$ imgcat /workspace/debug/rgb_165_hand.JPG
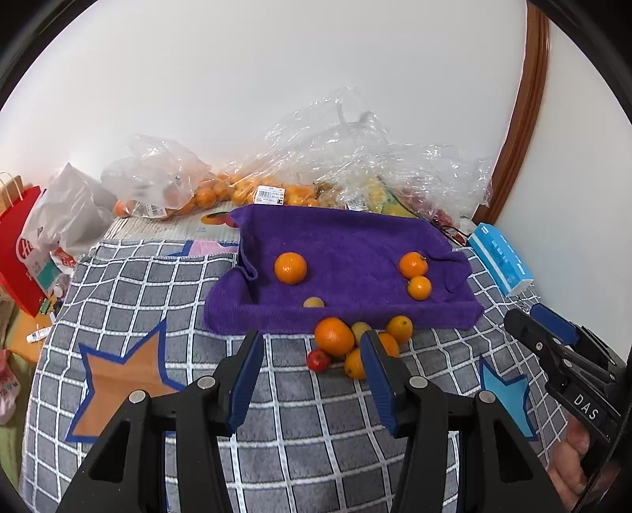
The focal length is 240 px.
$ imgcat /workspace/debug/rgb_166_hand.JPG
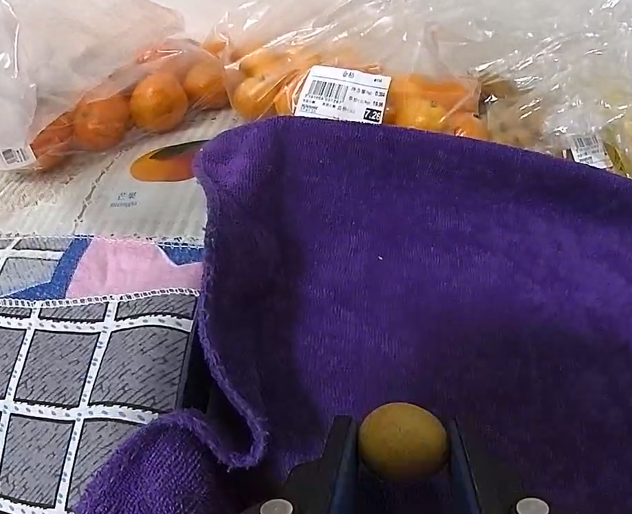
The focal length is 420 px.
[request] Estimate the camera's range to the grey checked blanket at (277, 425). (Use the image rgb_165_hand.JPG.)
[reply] 183 mm.
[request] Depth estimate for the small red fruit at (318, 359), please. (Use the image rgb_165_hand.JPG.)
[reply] 226 mm.
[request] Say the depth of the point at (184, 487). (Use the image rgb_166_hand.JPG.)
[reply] 88 mm.
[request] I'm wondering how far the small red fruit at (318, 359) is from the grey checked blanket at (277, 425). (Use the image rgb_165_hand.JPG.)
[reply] 76 mm.
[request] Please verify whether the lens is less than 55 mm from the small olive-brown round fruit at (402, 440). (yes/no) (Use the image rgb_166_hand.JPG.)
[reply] No.
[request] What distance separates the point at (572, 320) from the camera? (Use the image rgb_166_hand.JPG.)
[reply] 162 mm.
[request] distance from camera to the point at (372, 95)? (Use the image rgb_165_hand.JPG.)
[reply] 389 mm.
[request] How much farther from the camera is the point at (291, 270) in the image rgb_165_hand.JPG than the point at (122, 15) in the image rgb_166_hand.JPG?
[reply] 108 mm.
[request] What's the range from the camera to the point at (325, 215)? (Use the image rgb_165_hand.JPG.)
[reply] 396 mm.
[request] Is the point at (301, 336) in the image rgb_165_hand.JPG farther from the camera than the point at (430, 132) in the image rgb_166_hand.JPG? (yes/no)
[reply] Yes.
